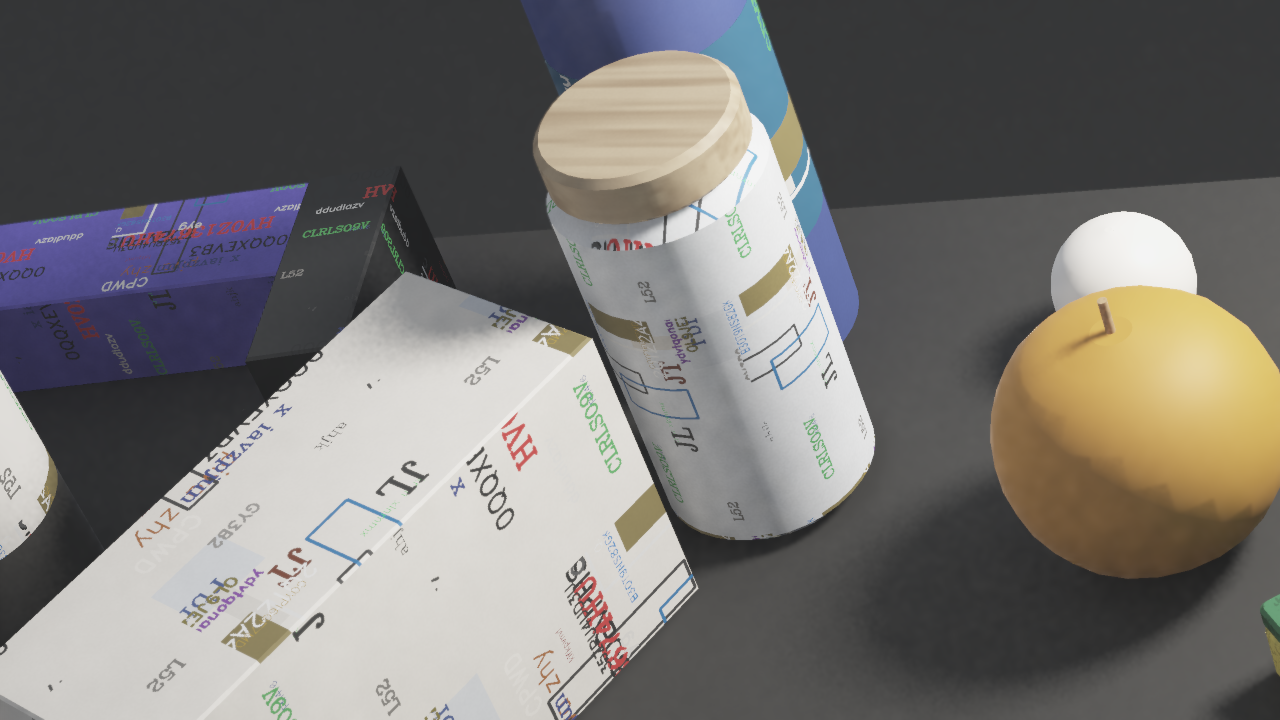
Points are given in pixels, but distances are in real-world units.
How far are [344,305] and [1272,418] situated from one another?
25.4cm

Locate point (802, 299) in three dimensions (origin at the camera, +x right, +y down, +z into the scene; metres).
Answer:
(0.042, -0.016, 0.836)

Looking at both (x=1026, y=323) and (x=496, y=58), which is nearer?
(x=1026, y=323)

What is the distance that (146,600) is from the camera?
2.587 ft

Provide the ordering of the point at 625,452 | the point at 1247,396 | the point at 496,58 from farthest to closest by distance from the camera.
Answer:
the point at 496,58 > the point at 625,452 > the point at 1247,396

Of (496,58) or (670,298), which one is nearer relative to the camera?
(670,298)

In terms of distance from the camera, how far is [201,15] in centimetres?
254.2

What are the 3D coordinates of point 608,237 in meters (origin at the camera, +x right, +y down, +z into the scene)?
(-0.008, -0.031, 0.808)

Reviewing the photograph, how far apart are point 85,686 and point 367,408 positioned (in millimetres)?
104

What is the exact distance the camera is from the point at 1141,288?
0.807m

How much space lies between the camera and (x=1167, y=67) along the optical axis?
2.101 metres

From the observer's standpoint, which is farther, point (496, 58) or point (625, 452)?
point (496, 58)

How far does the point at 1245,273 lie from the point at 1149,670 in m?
0.149

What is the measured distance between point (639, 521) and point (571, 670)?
1.70 inches

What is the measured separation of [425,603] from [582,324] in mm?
197

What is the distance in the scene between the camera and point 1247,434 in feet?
2.562

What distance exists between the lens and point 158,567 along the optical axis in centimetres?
79.7

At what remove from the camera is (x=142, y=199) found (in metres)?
2.367

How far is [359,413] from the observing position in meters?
0.818

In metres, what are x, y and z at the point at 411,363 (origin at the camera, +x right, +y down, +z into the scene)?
(-0.059, 0.001, 0.827)

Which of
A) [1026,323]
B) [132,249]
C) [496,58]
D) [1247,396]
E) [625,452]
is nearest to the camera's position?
[1247,396]

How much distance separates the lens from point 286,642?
763mm

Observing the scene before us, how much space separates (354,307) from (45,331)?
181 mm
